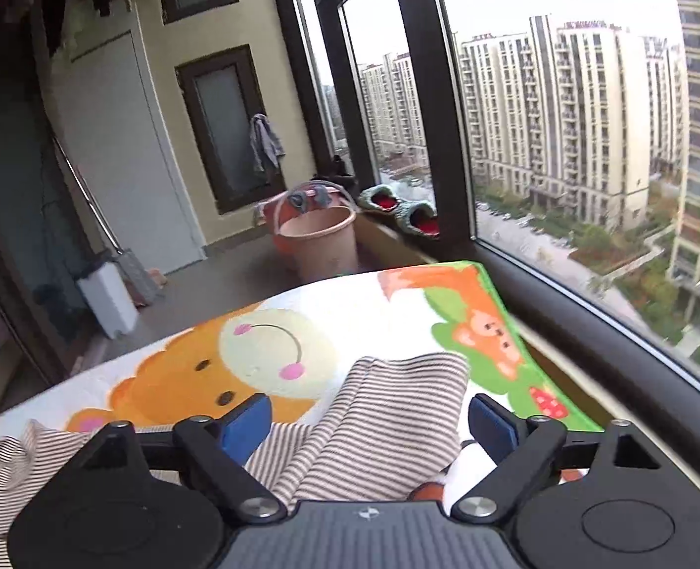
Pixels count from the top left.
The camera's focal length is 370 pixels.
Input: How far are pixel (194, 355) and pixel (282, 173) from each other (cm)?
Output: 200.6 cm
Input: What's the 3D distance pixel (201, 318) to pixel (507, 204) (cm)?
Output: 129.0 cm
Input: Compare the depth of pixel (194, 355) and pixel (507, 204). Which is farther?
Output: Pixel (507, 204)
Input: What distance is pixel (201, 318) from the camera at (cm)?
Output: 152.2 cm
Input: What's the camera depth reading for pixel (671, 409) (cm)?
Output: 39.9 cm
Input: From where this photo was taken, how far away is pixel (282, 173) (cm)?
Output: 215.6 cm
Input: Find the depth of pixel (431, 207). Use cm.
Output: 111.3 cm
